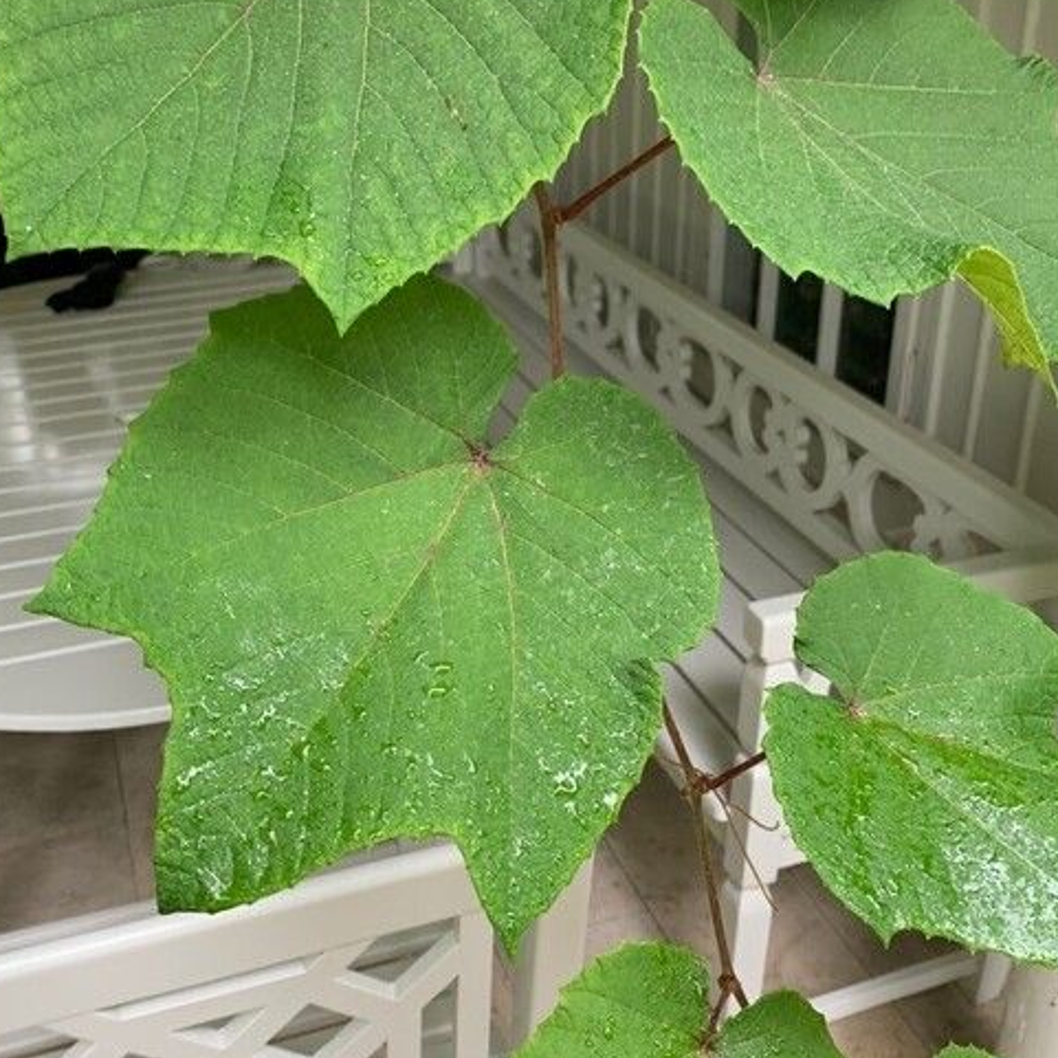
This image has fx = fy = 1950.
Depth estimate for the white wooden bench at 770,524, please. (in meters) 2.80 m.
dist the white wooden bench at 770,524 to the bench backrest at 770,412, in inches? 6 in.
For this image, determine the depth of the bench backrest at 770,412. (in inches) 109 in.
